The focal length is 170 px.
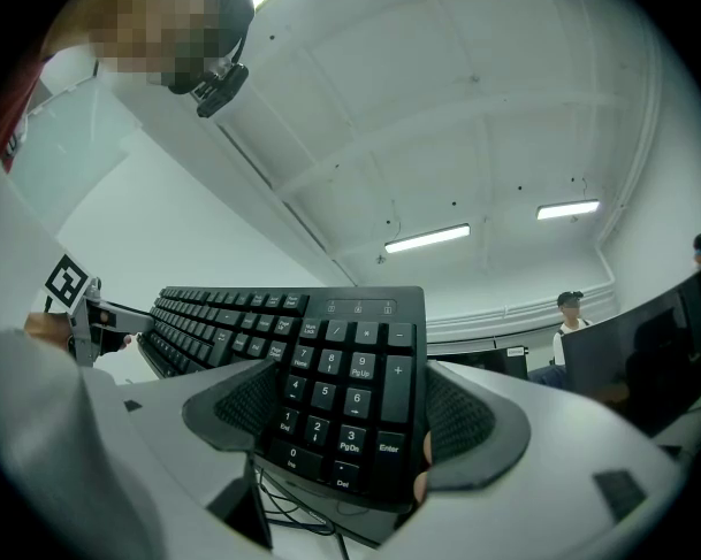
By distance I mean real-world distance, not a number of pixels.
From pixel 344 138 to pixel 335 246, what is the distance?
6.470 feet

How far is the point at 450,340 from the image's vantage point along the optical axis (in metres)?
2.88

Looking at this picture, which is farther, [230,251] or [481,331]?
[481,331]

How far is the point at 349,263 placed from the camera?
3840 millimetres

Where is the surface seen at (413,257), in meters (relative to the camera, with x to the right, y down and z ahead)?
(1.252, -0.452, 3.299)

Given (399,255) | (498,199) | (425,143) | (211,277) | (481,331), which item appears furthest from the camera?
(399,255)

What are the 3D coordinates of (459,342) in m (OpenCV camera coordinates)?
(2.045, 1.168, 2.855)

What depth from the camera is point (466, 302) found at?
2.79 m

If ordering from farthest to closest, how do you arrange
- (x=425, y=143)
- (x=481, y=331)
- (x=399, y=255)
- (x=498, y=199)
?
1. (x=399, y=255)
2. (x=481, y=331)
3. (x=498, y=199)
4. (x=425, y=143)

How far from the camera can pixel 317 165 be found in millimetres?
1917

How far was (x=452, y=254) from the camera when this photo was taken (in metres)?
3.03

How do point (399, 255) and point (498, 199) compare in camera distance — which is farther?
point (399, 255)

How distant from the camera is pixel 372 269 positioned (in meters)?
3.87

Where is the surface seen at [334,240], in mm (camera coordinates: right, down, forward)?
(-316, -771, 3338)

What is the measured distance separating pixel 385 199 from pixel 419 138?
983mm

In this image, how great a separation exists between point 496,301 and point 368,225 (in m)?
2.62

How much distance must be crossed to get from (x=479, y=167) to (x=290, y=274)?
2.94m

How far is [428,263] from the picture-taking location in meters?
3.38

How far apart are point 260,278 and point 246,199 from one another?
3.741ft

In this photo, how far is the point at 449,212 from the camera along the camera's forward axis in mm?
2419

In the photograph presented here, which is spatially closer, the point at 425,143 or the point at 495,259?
the point at 425,143

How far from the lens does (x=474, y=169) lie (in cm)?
179.0

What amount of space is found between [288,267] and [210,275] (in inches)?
40.84
